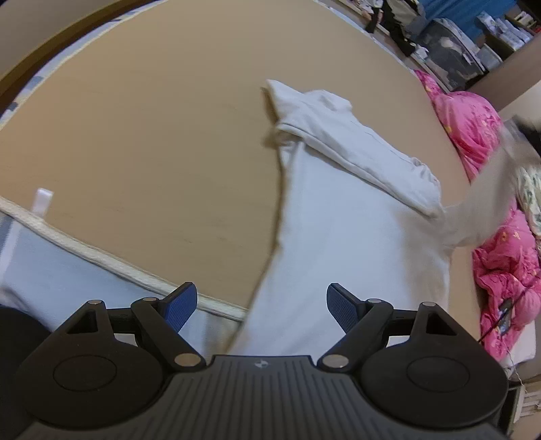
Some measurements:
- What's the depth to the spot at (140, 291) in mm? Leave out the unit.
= 212
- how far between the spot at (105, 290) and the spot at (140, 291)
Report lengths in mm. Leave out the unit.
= 35
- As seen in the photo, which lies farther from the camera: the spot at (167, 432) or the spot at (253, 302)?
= spot at (253, 302)
